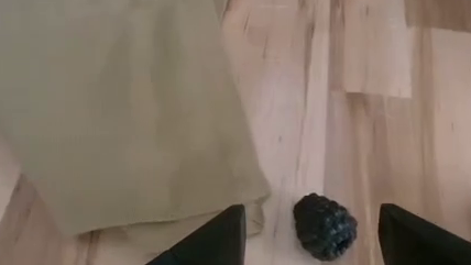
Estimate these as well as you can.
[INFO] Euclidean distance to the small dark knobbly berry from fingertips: 1.0 inches
